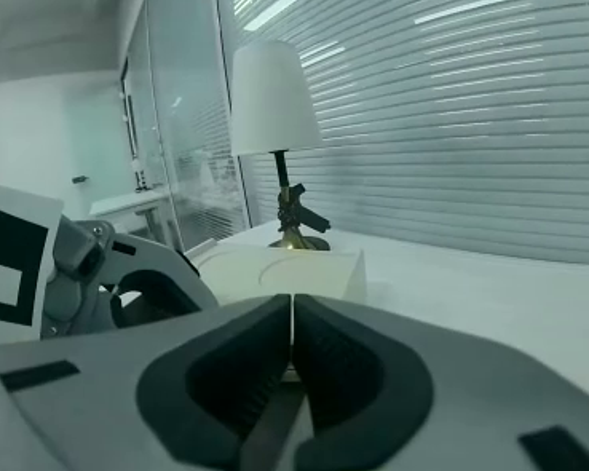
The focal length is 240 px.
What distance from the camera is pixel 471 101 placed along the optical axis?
0.930 ft

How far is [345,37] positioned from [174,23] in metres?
1.129

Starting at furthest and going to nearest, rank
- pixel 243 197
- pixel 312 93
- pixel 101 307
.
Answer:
pixel 243 197 → pixel 312 93 → pixel 101 307

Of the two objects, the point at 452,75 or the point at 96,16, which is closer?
the point at 452,75

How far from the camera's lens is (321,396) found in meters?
0.097

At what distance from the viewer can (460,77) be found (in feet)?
0.908

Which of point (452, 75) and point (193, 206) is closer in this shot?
point (452, 75)

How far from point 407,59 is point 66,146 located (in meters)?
3.924

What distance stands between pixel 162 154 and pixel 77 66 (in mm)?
2690

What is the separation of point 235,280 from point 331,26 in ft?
1.689

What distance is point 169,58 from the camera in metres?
1.011

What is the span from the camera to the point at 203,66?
2.554 feet

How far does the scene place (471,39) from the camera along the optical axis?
234mm

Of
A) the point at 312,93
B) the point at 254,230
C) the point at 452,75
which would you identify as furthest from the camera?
the point at 254,230

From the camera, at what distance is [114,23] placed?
2161mm

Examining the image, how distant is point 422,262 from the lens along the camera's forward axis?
0.386 m

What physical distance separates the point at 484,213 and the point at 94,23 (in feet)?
15.480

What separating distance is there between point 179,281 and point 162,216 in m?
2.165

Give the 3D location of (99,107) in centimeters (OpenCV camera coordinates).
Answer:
(-276.7, -162.6, 246.8)

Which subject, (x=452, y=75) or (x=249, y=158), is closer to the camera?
(x=452, y=75)

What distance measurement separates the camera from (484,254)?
353 millimetres

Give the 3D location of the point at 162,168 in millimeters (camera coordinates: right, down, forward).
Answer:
(-1042, -484, 1680)

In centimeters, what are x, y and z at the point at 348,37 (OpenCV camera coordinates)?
(11.3, -38.5, 36.5)
